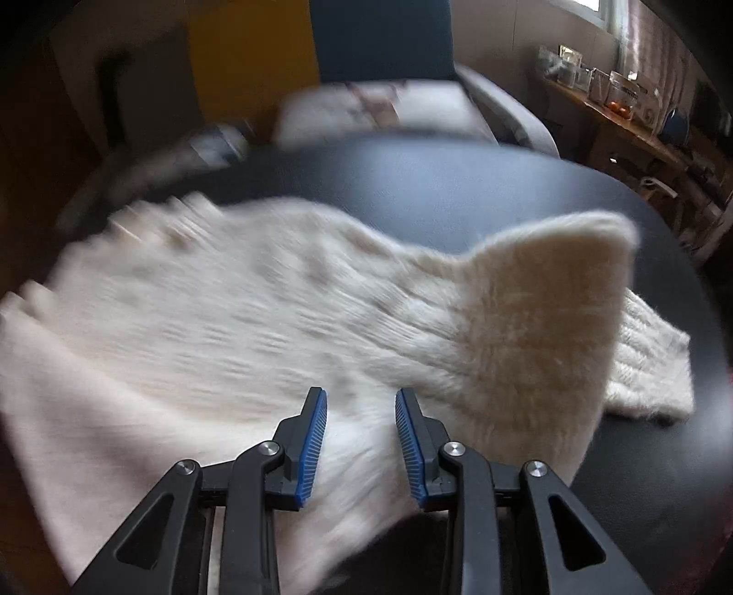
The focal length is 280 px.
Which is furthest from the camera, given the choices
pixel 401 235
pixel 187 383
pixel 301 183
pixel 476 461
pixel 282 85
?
pixel 282 85

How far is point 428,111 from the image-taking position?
19.40 inches

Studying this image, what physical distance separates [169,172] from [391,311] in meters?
0.770

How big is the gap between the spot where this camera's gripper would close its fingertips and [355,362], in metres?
0.017

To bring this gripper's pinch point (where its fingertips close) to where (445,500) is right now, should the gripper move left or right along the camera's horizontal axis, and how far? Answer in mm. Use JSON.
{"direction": "right", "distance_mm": 22}

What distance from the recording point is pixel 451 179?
0.842 feet

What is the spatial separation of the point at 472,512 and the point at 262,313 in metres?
0.136

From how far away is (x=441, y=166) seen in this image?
27.2 cm

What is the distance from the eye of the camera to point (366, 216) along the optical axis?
0.232 meters

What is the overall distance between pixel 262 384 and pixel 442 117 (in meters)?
0.642

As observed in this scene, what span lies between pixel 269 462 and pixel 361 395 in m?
0.064

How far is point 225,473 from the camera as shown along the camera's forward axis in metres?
0.066

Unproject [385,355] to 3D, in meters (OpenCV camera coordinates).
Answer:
(0.012, 0.018, 0.137)

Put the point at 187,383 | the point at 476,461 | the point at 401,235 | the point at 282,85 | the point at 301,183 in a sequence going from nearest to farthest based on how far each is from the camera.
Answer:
1. the point at 476,461
2. the point at 187,383
3. the point at 401,235
4. the point at 301,183
5. the point at 282,85

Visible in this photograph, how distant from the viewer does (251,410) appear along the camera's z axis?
11.9 cm

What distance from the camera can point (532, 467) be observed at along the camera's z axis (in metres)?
0.061

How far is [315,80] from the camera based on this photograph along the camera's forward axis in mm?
553

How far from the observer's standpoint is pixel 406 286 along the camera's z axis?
15.3cm

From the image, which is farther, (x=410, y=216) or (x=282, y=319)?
(x=410, y=216)

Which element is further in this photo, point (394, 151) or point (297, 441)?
point (394, 151)

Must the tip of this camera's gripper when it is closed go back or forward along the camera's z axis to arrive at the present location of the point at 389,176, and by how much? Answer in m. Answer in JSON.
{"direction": "forward", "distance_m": 0.133}

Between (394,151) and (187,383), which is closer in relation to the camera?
(187,383)

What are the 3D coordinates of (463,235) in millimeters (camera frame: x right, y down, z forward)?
(84, -69, 212)

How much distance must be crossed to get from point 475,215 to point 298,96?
69.8 cm

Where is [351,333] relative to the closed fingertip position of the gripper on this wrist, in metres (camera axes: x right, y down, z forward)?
(-0.006, -0.029, 0.014)

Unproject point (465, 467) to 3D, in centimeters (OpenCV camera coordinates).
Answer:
(2.9, 4.1, 6.5)

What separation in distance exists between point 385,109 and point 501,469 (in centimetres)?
67.7
